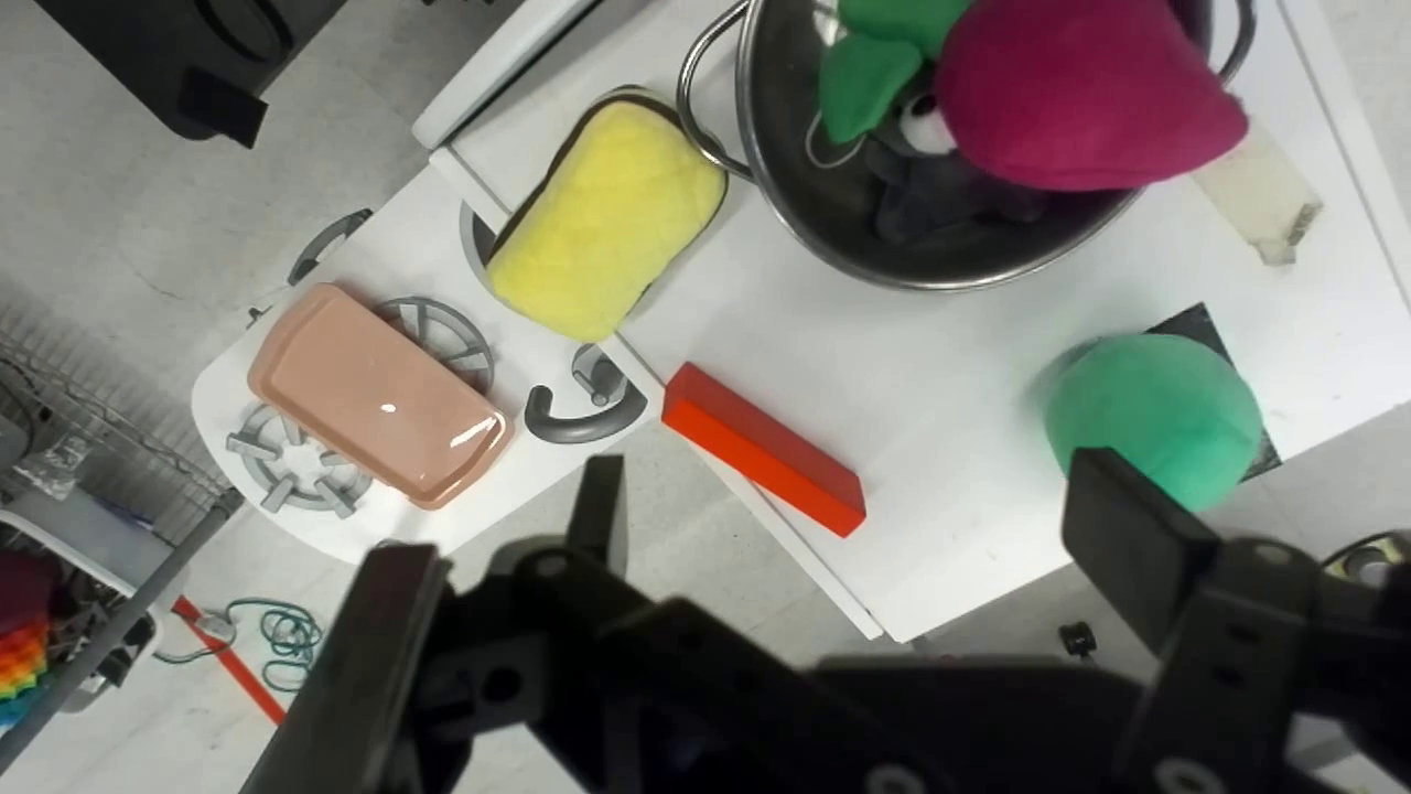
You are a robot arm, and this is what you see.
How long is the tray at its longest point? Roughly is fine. Approximately 228 millimetres
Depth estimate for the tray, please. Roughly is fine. Approximately 751 millimetres
